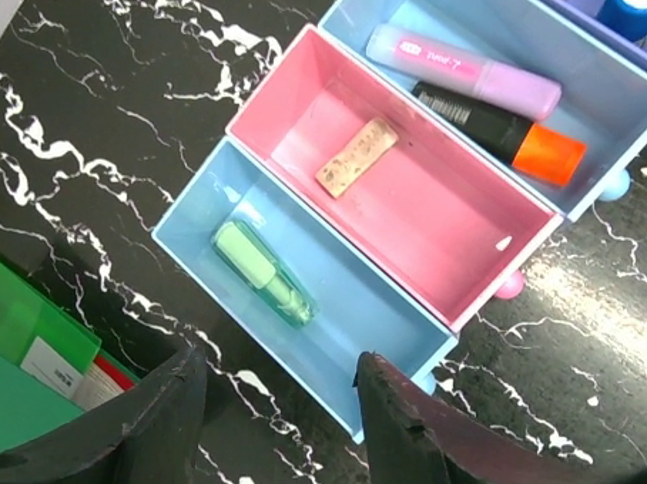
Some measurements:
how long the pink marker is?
around 11.8 cm
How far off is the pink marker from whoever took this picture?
Maybe 31.7 cm.
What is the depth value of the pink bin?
About 34.5 cm from the camera.
